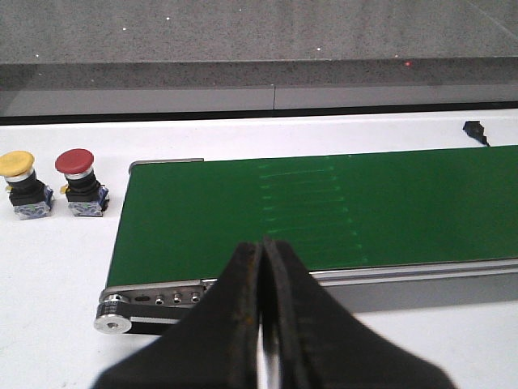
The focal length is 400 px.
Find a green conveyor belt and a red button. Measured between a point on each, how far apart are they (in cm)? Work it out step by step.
Green conveyor belt: pixel (434, 206), depth ≈ 38.7 cm
Red button: pixel (76, 161), depth ≈ 42.2 cm
Gap across the image ≈ 36.5 cm
Depth gap = 42.2 - 38.7 = 3.5 cm
Total distance = √(gap across the image² + depth gap²) = √(36.5² + 3.5²) = 36.7 cm
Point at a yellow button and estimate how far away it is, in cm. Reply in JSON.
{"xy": [14, 162], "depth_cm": 41.8}
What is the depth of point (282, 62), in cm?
55.4
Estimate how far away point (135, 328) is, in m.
0.317
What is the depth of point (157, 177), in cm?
41.2
